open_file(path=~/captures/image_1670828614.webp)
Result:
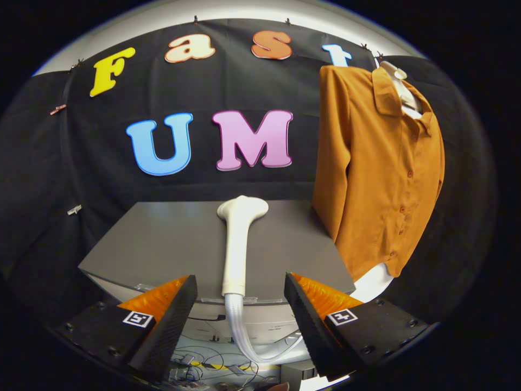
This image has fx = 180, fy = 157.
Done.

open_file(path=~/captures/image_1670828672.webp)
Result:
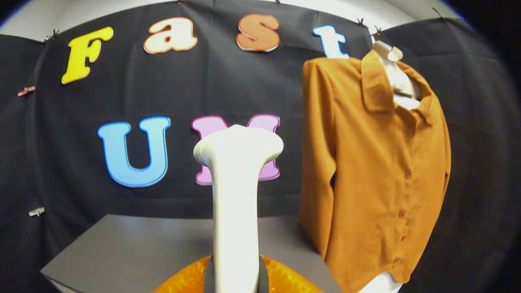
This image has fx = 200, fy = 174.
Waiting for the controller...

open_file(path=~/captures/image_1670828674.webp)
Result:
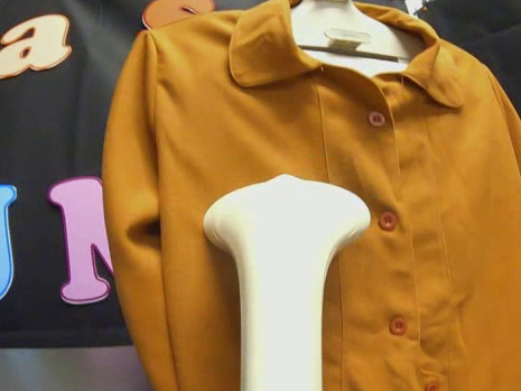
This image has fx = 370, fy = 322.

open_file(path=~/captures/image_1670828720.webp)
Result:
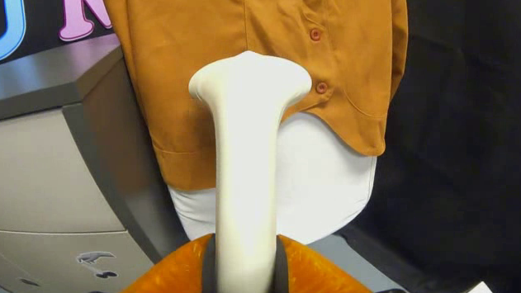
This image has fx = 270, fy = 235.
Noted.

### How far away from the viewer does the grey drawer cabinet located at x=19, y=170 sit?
0.176m

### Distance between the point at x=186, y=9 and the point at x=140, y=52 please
0.077m

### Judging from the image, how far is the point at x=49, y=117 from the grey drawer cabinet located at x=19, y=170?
0.088m

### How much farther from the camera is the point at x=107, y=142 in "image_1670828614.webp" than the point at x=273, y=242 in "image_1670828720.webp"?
0.423m

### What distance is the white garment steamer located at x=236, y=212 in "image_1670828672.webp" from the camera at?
0.126m

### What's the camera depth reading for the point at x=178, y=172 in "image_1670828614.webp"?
0.736m

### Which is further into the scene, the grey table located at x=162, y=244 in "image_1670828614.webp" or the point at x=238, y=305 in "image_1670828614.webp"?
the grey table located at x=162, y=244 in "image_1670828614.webp"

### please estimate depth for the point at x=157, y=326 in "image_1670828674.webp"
0.257m

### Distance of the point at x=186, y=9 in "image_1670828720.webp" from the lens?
0.261m

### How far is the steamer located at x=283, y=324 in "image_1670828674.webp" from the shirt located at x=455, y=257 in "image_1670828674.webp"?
0.241m

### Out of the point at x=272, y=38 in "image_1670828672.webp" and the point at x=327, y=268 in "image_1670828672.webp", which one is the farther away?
the point at x=272, y=38 in "image_1670828672.webp"

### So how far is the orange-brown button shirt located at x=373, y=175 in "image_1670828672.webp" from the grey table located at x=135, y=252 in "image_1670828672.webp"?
0.489m

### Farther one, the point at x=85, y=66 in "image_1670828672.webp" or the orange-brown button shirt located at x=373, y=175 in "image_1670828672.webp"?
the point at x=85, y=66 in "image_1670828672.webp"

